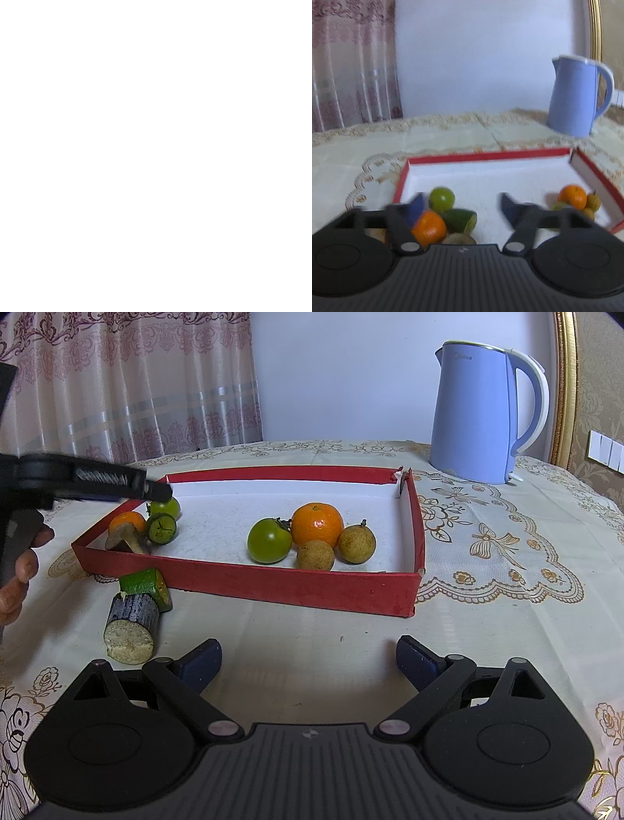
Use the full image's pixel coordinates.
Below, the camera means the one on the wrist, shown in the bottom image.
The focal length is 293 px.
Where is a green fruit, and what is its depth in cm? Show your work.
Pixel: (269, 541)
Opposite edges: (246, 542), (292, 539)
Size in the image = sqrt((292 - 246)^2 + (542 - 539)^2) = 46 px
Actual size ≈ 3.4 cm
Depth = focal length * actual size / size in the image = 293 * 3.4 / 46 = 21.7 cm
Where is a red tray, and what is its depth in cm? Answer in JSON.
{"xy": [272, 581], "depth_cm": 17.2}
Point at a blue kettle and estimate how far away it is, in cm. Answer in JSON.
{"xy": [475, 417], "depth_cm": 33.3}
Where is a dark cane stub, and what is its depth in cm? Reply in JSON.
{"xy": [130, 624], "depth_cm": 14.0}
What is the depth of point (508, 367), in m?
0.269
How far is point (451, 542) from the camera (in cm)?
23.9
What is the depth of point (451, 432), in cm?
36.9
